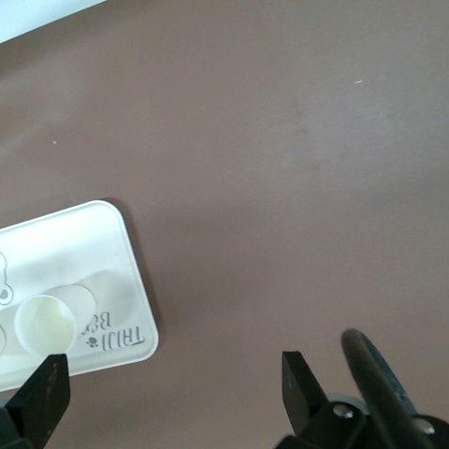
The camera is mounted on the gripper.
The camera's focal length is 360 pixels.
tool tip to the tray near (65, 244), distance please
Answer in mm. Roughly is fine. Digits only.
367

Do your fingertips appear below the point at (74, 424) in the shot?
no

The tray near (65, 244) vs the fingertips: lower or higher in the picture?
higher

